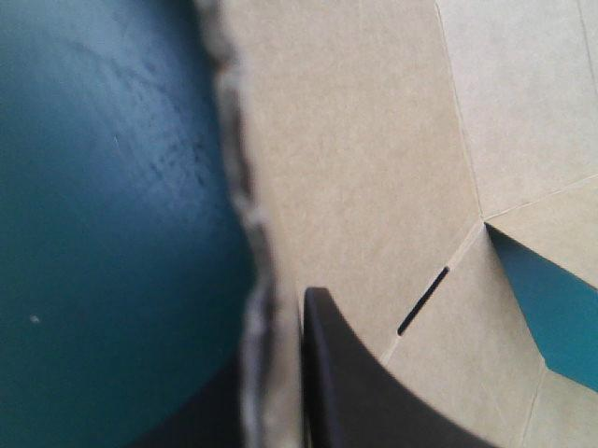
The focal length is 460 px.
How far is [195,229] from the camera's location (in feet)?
0.874

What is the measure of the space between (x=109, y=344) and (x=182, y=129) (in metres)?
0.127

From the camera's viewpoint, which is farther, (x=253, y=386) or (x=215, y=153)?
(x=215, y=153)

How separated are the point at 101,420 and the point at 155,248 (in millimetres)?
98

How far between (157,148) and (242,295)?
3.84 inches

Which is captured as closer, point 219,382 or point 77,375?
point 219,382

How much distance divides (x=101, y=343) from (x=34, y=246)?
63 mm

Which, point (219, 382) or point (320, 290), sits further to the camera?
point (320, 290)

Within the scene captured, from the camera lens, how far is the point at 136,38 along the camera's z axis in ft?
0.852

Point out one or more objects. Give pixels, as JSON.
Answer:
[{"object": "brown box", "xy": [375, 140]}]

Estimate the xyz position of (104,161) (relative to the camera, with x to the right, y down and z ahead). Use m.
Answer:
(-0.105, -0.022, 0.256)

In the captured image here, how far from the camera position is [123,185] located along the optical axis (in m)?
0.258

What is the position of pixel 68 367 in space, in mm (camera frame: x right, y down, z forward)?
(-123, 91, 254)

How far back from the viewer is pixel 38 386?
25.2cm

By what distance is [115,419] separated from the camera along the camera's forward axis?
0.258 m

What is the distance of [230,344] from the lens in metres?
0.270

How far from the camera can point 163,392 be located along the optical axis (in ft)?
0.862

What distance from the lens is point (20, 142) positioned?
0.248 metres
